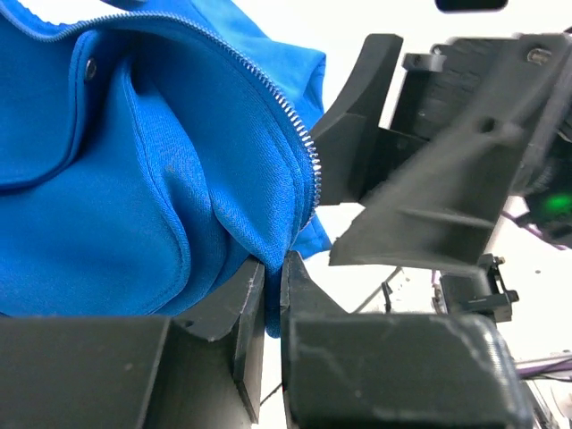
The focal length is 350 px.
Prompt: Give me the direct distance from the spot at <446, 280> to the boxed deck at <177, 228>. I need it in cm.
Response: No boxed deck in view, so I can't say.

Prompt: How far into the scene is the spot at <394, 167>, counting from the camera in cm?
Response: 21 centimetres

